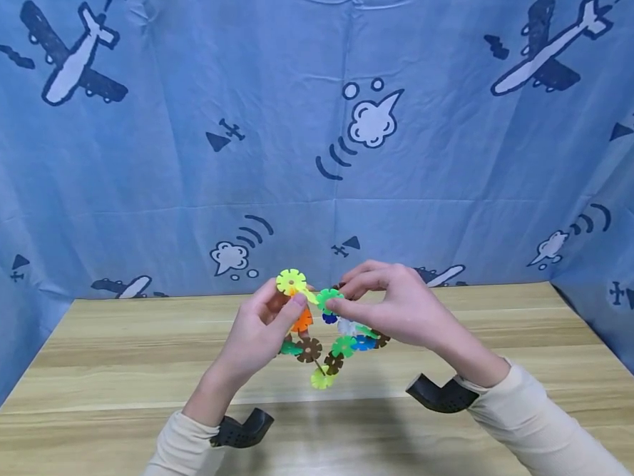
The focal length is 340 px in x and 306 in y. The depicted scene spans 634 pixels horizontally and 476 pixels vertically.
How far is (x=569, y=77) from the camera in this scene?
0.481 meters

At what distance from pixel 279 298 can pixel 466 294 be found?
0.473 m

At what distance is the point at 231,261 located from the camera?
656 millimetres

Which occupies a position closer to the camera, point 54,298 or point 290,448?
point 290,448

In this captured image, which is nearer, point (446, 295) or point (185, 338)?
point (185, 338)

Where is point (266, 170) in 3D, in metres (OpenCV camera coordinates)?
(-0.081, -0.120, 0.544)

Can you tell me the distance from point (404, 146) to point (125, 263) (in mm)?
553

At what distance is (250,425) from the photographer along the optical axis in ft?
1.194

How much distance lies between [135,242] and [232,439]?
0.421m

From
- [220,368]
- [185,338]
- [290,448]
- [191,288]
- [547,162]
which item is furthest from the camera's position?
[191,288]

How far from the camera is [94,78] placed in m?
0.445

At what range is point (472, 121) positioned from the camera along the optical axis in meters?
0.516

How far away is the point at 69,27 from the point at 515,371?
642 mm

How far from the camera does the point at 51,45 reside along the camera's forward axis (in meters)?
0.421

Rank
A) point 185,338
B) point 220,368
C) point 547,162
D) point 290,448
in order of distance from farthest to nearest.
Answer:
point 185,338
point 547,162
point 290,448
point 220,368

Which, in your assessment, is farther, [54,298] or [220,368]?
[54,298]

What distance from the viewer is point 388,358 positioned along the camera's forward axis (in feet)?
1.932

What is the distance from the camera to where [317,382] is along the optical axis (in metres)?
0.392

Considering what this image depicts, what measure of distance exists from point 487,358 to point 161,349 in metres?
0.533

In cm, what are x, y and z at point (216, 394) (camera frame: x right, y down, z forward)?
(-10.0, 17.1, 33.2)

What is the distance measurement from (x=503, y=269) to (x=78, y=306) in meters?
0.860

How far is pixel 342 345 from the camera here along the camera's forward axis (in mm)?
396

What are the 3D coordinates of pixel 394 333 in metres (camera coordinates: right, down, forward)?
(0.071, 0.096, 0.313)
